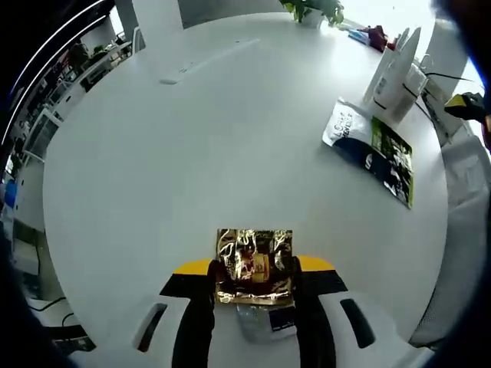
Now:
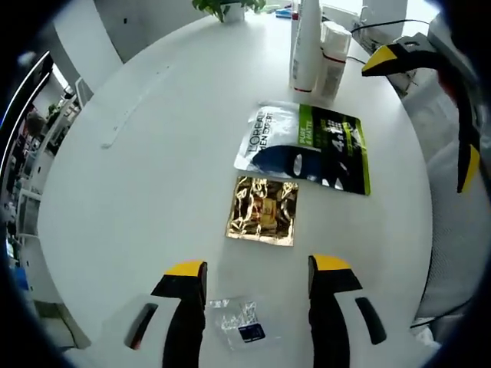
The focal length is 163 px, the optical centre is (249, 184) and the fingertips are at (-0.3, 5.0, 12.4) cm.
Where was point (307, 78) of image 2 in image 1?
[388, 97]
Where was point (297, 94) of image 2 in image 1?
[373, 107]
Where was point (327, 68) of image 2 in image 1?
[403, 96]
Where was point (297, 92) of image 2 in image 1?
[375, 105]
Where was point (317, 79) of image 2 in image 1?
[393, 101]
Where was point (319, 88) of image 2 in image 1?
[390, 109]
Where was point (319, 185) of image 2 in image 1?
[380, 183]
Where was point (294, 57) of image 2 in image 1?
[382, 76]
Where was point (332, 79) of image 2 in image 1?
[403, 106]
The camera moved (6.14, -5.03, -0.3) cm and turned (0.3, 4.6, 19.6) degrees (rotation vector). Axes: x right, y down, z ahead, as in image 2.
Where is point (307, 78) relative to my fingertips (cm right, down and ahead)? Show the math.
Same point in image 1: (388, 97)
Lens distortion: too large to triangulate
Estimated depth ≈ 15.7 cm
Right of the camera ≈ 6.9 cm
Down from the camera ≈ -12.7 cm
From the fingertips = (right, down, depth) − fingertips = (6.9, -12.7, 15.7) − (-0.3, 5.0, 12.4) = (7.2, -17.7, 3.3) cm
Between the fingers? no
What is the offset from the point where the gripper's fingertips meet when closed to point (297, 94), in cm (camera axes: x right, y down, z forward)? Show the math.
Same point in image 1: (373, 107)
Lens distortion: too large to triangulate
Estimated depth ≈ 18.6 cm
Right of the camera ≈ 6.3 cm
Down from the camera ≈ -11.8 cm
From the fingertips = (right, down, depth) − fingertips = (6.3, -11.8, 18.6) − (-0.3, 5.0, 12.4) = (6.6, -16.8, 6.2) cm
Between the fingers? no
